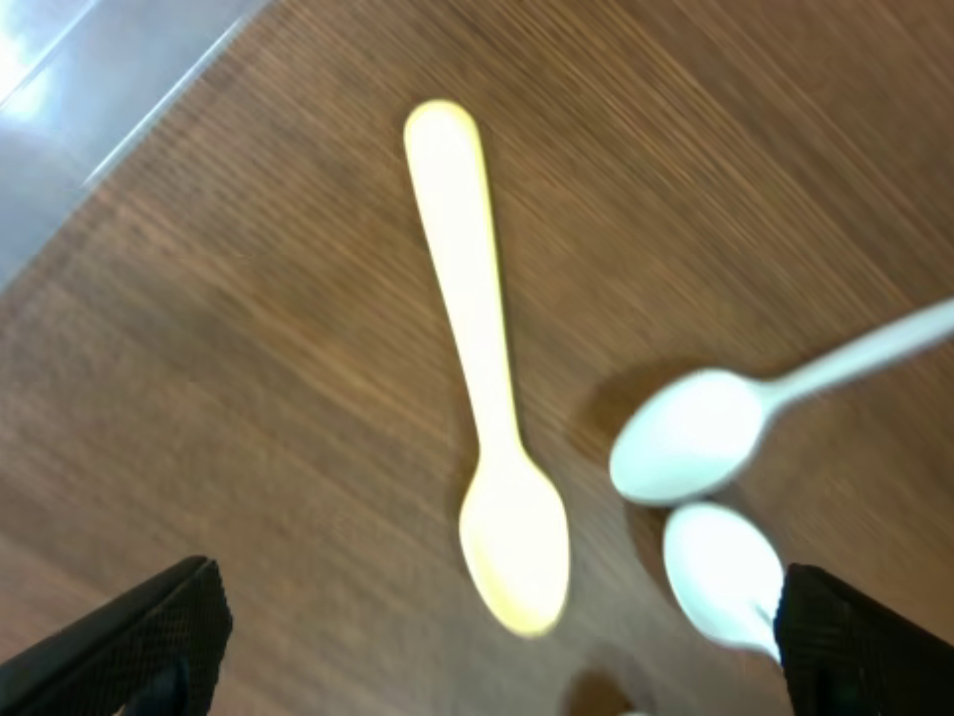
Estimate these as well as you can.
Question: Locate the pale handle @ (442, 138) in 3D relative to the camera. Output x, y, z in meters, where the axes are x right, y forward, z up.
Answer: (-0.017, 0.187, 0.063)

